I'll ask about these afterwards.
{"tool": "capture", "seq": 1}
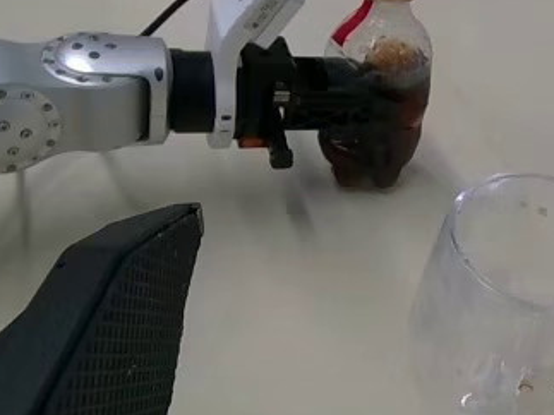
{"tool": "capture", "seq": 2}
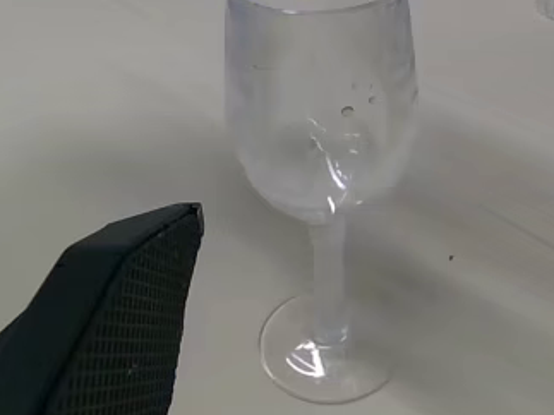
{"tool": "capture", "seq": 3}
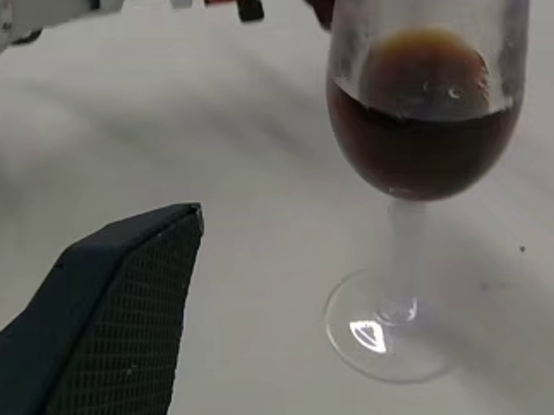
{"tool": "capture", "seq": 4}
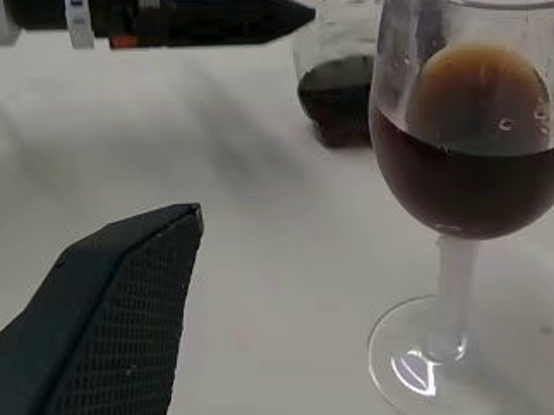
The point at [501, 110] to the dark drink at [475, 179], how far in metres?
about 0.02 m
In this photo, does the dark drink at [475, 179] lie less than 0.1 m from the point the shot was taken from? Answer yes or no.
no
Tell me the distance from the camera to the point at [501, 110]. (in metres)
about 0.18 m
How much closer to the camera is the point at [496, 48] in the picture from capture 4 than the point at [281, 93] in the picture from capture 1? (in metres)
0.20 m
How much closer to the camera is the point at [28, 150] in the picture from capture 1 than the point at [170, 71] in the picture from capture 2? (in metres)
0.19 m
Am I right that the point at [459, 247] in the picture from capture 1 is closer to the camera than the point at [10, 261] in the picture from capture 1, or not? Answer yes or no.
yes
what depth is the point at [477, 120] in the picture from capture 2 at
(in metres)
about 0.47 m
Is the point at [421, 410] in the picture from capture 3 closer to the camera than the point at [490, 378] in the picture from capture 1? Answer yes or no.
no
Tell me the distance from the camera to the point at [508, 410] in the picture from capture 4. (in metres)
about 0.28 m
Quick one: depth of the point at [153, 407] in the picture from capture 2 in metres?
about 0.09 m
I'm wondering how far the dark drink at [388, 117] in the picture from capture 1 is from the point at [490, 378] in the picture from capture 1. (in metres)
about 0.23 m
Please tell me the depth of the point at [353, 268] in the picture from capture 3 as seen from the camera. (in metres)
about 0.35 m
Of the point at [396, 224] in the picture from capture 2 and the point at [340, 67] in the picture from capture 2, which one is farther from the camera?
the point at [396, 224] in the picture from capture 2
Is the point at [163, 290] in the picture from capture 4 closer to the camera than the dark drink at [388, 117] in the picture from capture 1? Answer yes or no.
yes
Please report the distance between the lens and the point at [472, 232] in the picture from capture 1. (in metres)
about 0.22 m
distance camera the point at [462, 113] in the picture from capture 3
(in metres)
about 0.21 m
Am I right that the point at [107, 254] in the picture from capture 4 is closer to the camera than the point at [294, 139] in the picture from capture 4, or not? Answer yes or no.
yes
